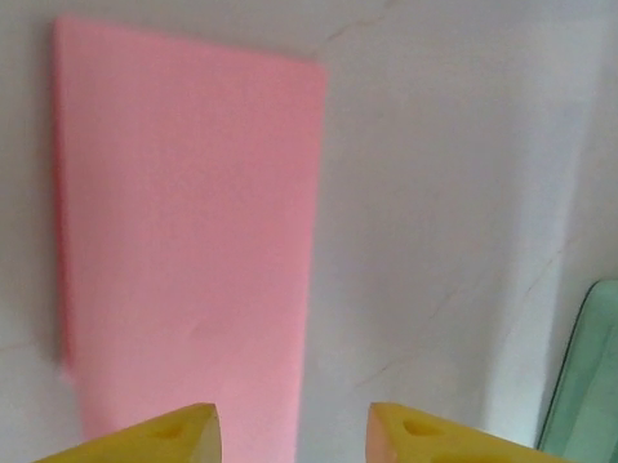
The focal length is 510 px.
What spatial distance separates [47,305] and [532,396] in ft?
1.396

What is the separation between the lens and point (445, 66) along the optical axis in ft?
0.798

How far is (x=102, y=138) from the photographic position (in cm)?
13.8

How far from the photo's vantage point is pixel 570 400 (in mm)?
471

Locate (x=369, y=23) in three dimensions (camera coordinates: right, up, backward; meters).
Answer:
(0.024, 0.081, -0.201)

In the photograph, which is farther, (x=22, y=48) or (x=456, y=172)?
(x=456, y=172)

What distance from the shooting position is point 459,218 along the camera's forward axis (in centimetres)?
28.5

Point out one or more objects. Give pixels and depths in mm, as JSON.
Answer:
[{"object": "paper", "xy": [187, 254], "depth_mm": 166}]

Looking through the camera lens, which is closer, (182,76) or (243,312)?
(182,76)

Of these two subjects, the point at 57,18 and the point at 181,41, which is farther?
the point at 181,41

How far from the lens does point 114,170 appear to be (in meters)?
0.142

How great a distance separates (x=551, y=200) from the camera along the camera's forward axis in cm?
37.3

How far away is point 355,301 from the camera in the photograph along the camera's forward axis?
0.235 metres

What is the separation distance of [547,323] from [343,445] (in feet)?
0.821

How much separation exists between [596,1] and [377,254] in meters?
0.252

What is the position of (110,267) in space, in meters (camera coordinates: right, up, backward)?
(-0.059, -0.011, -0.148)

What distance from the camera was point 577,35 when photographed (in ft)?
1.109

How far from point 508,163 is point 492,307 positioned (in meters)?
0.097
